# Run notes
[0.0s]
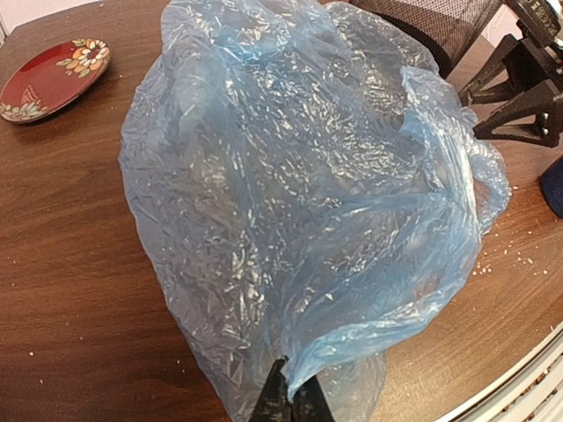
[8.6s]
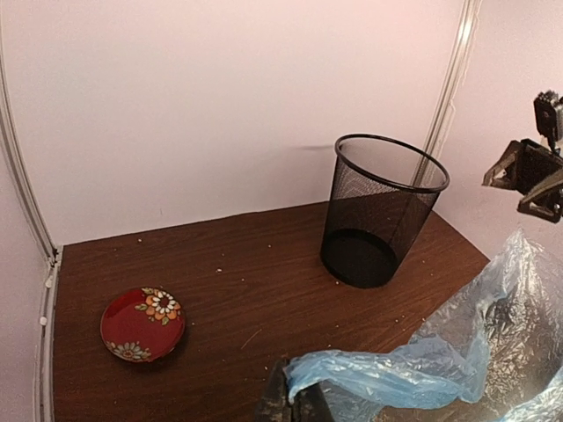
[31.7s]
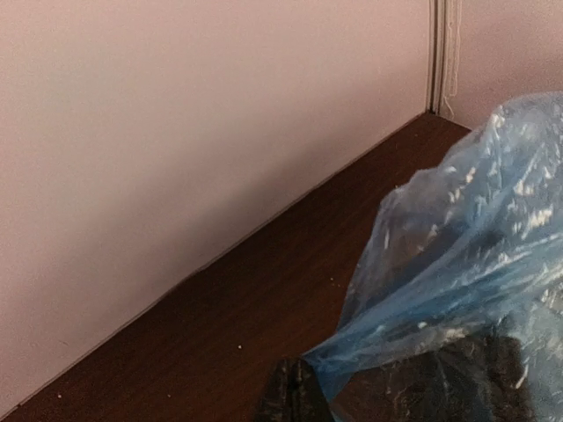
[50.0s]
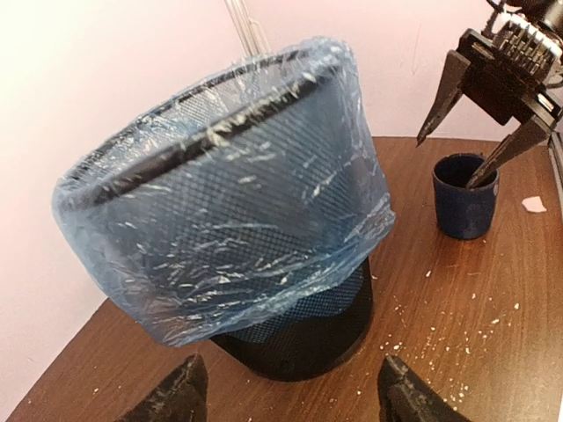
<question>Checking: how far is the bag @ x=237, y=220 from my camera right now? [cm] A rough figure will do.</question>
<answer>Approximately 14cm</answer>
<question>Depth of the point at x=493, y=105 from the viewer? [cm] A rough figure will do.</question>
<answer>Approximately 20cm</answer>
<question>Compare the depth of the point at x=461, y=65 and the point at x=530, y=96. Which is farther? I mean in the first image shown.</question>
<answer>The point at x=461, y=65</answer>
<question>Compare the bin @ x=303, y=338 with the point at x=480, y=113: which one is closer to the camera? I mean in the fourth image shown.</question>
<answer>The bin @ x=303, y=338</answer>
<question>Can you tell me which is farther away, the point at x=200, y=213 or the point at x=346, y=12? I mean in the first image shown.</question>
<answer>The point at x=346, y=12</answer>
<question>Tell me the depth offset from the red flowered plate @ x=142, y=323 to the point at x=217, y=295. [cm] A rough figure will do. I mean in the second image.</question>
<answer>Approximately 9cm</answer>
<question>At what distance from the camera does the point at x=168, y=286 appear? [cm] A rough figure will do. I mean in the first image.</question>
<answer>Approximately 18cm</answer>
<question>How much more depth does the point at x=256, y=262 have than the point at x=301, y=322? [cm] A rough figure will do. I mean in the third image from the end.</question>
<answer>Approximately 11cm</answer>
